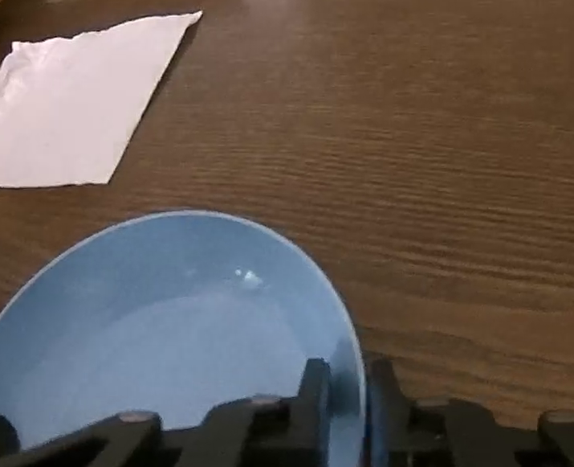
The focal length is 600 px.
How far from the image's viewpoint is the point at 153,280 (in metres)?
0.197

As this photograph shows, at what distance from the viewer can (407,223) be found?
0.208m

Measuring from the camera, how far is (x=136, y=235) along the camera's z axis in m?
0.191

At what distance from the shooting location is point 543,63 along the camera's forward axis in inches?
9.25

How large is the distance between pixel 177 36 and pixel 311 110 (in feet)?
0.410

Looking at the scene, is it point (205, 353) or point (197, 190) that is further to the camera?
point (197, 190)

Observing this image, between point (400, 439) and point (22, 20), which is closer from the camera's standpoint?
point (400, 439)

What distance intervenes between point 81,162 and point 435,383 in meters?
0.212

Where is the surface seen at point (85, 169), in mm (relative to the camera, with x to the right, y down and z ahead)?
(-103, -32, 290)

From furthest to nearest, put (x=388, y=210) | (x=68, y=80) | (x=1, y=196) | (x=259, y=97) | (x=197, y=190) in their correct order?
(x=68, y=80), (x=1, y=196), (x=259, y=97), (x=197, y=190), (x=388, y=210)

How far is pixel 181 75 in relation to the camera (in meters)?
0.313

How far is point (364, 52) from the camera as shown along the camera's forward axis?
10.83 inches

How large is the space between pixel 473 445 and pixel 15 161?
12.29 inches

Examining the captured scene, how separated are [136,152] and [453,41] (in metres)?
0.160

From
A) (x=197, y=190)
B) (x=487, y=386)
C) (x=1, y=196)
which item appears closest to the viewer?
(x=487, y=386)

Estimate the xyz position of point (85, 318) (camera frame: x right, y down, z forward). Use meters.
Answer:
(-0.070, 0.029, 0.197)

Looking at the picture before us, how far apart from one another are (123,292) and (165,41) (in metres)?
0.196

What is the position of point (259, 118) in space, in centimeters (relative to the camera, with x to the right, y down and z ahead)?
(-1.3, -5.2, 27.0)

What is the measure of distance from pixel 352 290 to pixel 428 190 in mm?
48

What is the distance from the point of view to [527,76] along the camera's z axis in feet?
0.766

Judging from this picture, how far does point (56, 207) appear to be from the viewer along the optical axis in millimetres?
281

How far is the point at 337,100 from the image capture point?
260 millimetres

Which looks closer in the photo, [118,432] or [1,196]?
[118,432]
